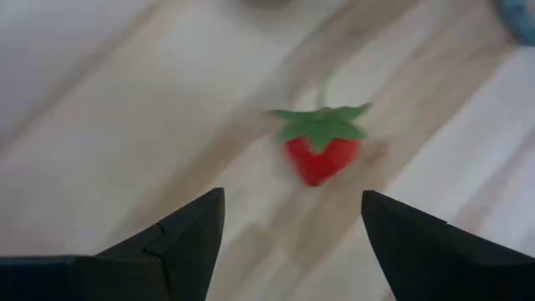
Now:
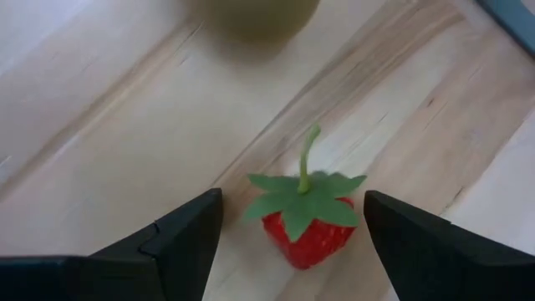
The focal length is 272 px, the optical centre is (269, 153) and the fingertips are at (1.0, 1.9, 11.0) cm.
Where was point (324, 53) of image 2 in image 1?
[329, 5]
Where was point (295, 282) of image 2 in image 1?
[299, 197]
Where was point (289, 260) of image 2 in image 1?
[302, 176]
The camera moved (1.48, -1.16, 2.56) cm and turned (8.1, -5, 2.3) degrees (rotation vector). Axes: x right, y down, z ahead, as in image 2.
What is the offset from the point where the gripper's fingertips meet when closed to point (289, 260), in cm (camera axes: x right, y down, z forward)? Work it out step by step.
Match in image 1: (302, 176)
Lens distortion: small
With the camera's turn undone = (302, 176) rotated by (-8.1, 5, -2.3) degrees = (329, 214)
Parallax in y = 214 - 260 = -46 px
Pixels from centre = 214 - 153 = 61 px
Depth = (focal length · move down - pixels from centre · move ahead) / parallax = (272 · (-1.16) - 61 · 2.56) / (-46) = (-315.52 - 156.16) / (-46) = -471.68 / (-46) = 10.3 cm
Right of the camera = (x - centre x) · depth / focal length = (289 - 269) · 10.3 / 272 = 0.8 cm
Down from the camera = (y - centre y) · depth / focal length = (260 - 153) · 10.3 / 272 = 4.1 cm
Offset = (right, down, depth) - fingertips = (0.8, 4.1, 10.3) - (1.0, 1.9, 11.0) = (-0.2, 2.2, -0.7) cm
If I closed now, would that point be between the fingertips? no
